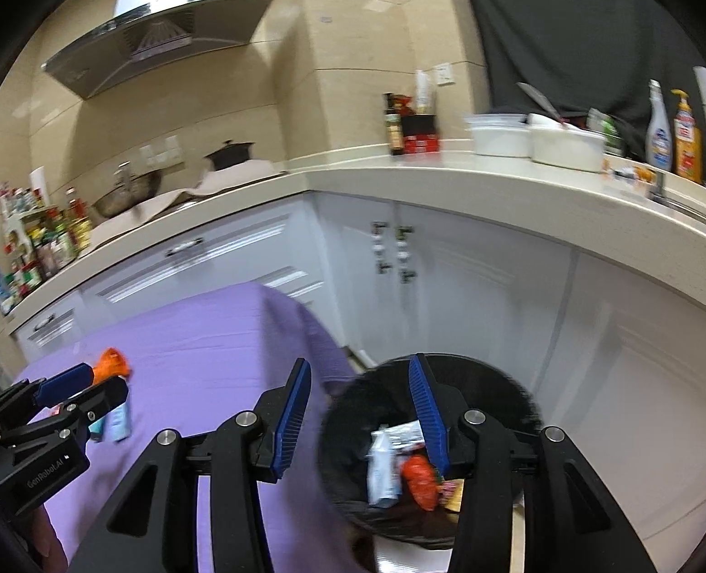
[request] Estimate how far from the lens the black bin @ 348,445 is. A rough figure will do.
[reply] 339mm.
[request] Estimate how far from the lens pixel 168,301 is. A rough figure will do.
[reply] 708mm.
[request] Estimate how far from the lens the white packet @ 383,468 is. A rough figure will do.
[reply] 324mm.
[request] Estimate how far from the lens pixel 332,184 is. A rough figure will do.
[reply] 668mm.
